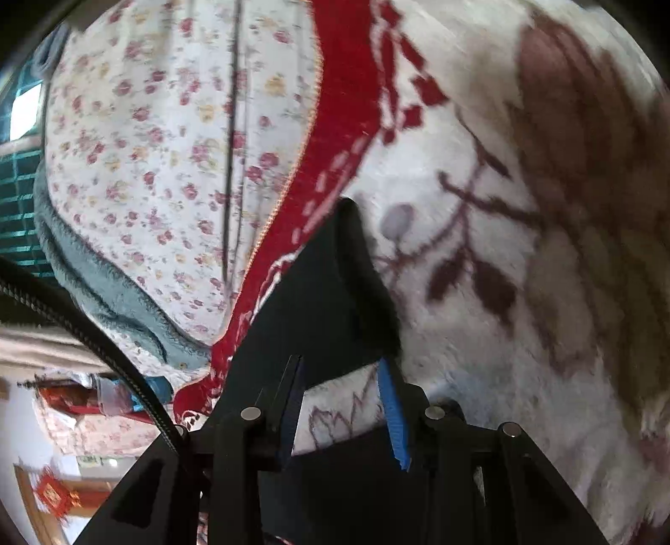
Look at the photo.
Pick the nearer of the spot at pixel x=453, y=432 and the spot at pixel x=218, y=333. Answer: The spot at pixel x=453, y=432.
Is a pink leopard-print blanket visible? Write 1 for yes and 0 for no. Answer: 0
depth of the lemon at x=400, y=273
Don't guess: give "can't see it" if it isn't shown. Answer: can't see it
Is the spot at pixel x=470, y=395 more remote from the camera than the spot at pixel x=485, y=445? Write 1 for yes and 0 for no. Answer: 1
Is the spot at pixel x=429, y=347 in front of the blanket at x=526, y=315, as seen from the camera? Write 1 for yes and 0 for no. Don't guess: give "can't see it" if it isn't shown. Answer: 0
